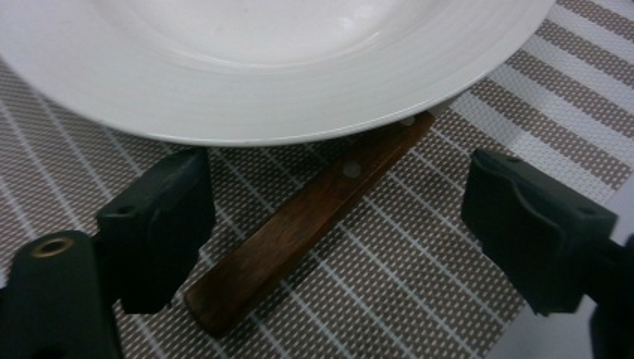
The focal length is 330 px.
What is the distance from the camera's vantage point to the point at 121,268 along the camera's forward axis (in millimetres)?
64

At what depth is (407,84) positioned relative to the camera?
3.35 inches

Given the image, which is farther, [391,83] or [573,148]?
[573,148]

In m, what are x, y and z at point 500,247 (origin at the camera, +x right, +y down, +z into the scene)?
(0.045, 0.017, 0.079)

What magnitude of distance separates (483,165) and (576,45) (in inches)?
3.82

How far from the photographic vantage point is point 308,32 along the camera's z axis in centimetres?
13.3

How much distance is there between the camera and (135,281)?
0.212 ft

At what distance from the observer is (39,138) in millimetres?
121

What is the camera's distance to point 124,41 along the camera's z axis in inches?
4.25

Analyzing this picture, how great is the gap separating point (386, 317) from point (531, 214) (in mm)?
49

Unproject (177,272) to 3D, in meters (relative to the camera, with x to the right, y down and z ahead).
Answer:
(-0.031, 0.021, 0.072)

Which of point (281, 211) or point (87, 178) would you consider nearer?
point (281, 211)

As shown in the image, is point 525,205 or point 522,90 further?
point 522,90

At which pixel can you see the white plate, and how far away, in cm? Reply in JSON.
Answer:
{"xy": [286, 83], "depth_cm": 9.2}

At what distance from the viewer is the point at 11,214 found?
10.9 cm

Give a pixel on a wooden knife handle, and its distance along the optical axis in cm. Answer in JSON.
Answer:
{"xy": [299, 225], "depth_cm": 8.9}

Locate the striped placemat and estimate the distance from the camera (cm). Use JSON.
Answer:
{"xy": [419, 299], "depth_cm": 9.6}

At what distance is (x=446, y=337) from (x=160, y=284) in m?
0.077

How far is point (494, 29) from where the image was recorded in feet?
0.305

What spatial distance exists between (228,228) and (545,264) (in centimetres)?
8.6
